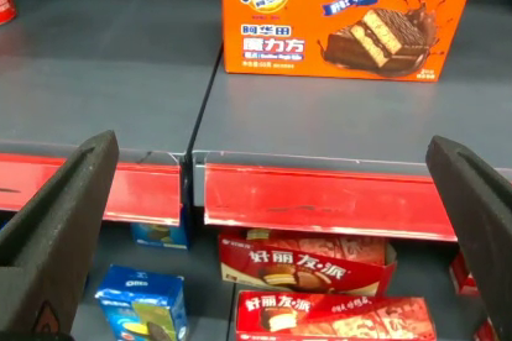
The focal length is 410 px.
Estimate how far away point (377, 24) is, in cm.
28.8
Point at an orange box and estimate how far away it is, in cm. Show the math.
Location: (349, 10)
Opposite edges: (221, 9), (464, 9)
Apparent size = 464 − 221 = 243 px
True size ≈ 16.7 cm
Distance from the camera = focal length × true size ÷ apparent size = 410 × 16.7 ÷ 243 = 28.2 cm
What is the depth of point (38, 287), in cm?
7.4
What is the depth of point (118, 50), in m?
0.368
